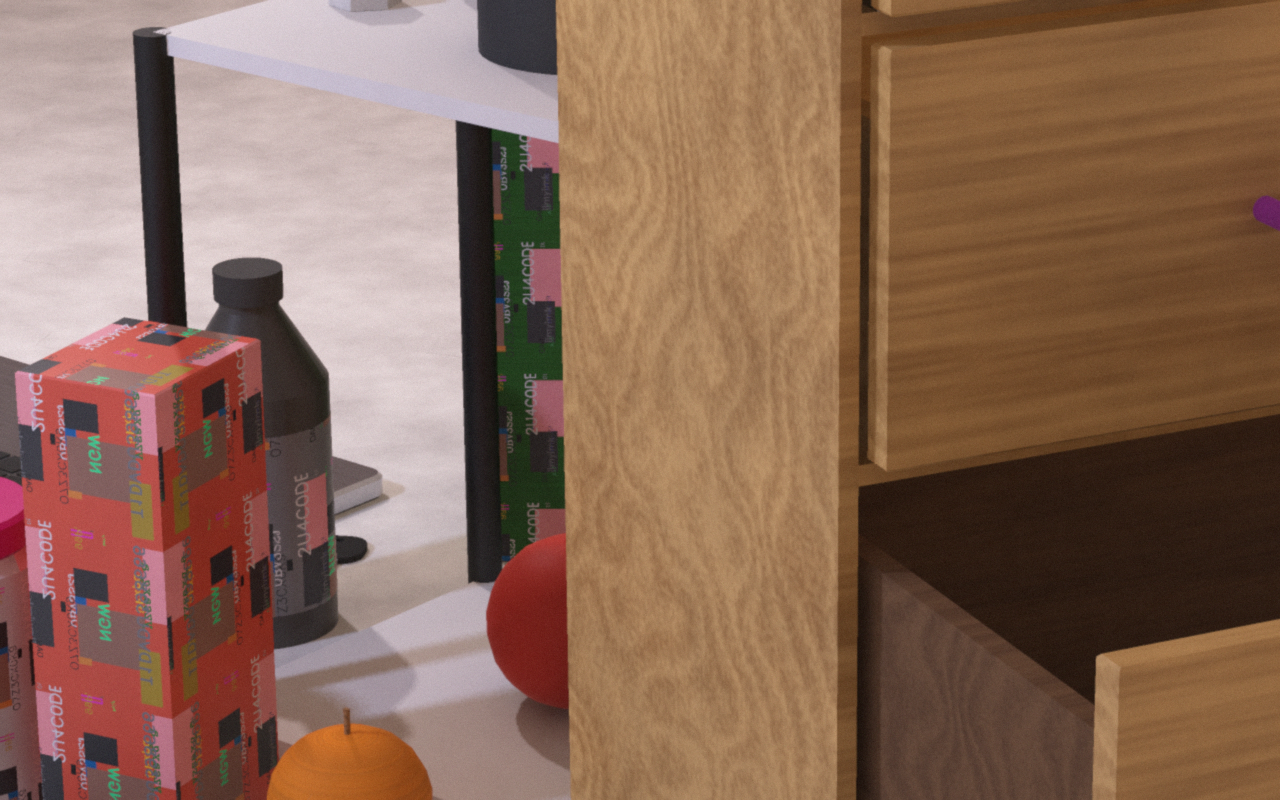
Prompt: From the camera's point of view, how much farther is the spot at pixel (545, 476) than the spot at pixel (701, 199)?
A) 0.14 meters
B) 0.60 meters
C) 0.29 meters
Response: B

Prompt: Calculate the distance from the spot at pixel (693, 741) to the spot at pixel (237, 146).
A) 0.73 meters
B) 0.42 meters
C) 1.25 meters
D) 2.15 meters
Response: C

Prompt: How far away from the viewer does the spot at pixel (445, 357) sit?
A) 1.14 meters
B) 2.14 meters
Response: B

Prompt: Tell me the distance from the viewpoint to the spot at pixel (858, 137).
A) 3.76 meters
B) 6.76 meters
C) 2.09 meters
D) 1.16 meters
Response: D

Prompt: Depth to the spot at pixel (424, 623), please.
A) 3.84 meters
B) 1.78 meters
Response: B

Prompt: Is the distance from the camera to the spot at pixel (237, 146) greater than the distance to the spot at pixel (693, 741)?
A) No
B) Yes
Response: B

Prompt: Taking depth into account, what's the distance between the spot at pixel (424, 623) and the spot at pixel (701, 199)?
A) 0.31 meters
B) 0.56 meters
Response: B

